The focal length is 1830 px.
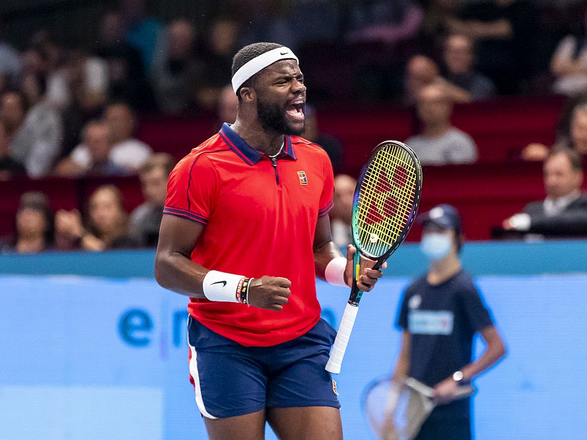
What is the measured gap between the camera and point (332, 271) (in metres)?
6.30

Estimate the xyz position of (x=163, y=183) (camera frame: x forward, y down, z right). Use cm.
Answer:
(1172, -24, -83)

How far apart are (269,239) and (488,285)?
9.40 ft

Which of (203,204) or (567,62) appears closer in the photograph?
(203,204)

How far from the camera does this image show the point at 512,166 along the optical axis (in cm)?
1138

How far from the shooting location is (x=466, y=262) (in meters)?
8.94

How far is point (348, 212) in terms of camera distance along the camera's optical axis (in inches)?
423

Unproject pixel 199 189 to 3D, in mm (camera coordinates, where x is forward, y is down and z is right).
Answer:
(5822, -96, -298)

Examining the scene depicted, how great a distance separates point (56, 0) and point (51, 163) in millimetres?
7310

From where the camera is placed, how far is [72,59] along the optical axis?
1872 centimetres

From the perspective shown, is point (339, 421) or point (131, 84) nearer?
point (339, 421)

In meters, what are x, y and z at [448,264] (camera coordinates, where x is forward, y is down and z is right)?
(8.89, 0.21, 0.75)

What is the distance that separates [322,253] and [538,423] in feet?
7.24

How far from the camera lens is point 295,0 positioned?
18.5 metres

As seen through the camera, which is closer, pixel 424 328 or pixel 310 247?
pixel 310 247

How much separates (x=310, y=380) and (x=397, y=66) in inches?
391

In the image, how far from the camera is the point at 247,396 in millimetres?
5825

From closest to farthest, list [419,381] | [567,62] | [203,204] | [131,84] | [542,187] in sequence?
[203,204], [419,381], [542,187], [567,62], [131,84]

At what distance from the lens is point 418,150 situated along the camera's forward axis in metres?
12.8

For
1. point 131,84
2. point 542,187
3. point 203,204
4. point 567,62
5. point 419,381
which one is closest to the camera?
point 203,204

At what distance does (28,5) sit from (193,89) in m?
7.00

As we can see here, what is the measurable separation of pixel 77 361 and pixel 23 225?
10.1 feet

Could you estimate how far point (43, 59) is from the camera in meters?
19.4
